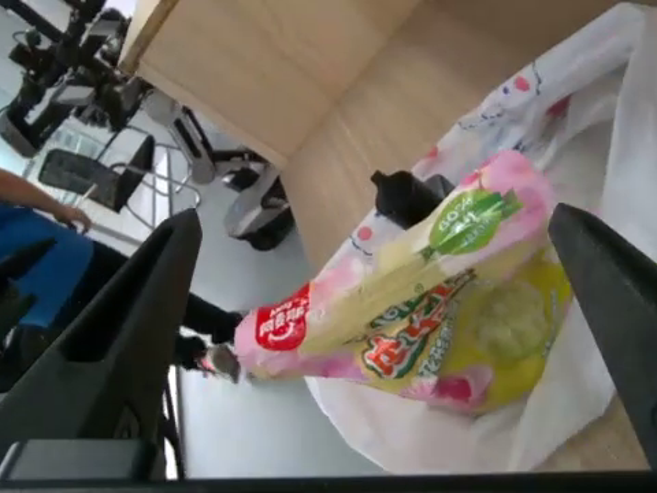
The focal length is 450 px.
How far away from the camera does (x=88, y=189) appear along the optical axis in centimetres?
252.0

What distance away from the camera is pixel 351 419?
315 millimetres

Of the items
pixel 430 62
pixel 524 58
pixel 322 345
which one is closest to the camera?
pixel 322 345

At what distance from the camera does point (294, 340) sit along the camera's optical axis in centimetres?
23.0

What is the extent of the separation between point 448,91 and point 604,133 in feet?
0.719

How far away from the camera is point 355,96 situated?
64.0cm

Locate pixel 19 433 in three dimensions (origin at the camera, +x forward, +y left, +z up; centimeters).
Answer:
(6.6, 4.6, -2.8)

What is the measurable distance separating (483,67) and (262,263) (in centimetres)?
147.5

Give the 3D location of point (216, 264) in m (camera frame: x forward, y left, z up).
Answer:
(2.136, 0.530, -0.087)

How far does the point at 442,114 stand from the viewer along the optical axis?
0.493 meters

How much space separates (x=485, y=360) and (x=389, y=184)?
127 millimetres

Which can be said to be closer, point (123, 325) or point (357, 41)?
point (123, 325)

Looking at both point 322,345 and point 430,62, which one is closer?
point 322,345

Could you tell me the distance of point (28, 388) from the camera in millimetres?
73

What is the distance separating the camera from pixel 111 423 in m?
0.076

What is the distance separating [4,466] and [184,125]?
171.1cm

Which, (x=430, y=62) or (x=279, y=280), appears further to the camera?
(x=279, y=280)

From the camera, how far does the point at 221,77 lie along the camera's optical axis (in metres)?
0.592

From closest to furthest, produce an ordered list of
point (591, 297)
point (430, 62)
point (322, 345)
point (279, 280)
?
point (591, 297), point (322, 345), point (430, 62), point (279, 280)

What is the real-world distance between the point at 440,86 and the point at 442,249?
374 mm

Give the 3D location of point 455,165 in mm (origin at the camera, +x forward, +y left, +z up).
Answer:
(379, -109, 70)

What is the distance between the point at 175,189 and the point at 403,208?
9.289 ft

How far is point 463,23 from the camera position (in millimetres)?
542
